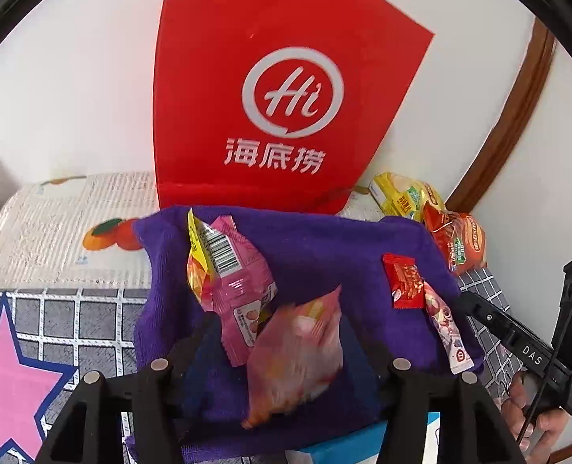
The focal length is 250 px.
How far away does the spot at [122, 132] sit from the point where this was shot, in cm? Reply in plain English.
From the lens, the spot at [122, 132] is about 25.2 centimeters away.
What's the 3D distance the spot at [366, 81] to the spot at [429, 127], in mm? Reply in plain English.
The actual distance between the spot at [366, 81] and the spot at [429, 127] is close to 305 millimeters.
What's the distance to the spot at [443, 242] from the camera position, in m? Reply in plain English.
The spot at [443, 242] lies at roughly 0.312 meters from the camera.
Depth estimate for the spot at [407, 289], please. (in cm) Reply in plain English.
Looking through the camera, the spot at [407, 289] is about 25.7 centimeters away.
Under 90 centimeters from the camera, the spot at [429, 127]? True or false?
true
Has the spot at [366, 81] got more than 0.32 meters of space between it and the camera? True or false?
false
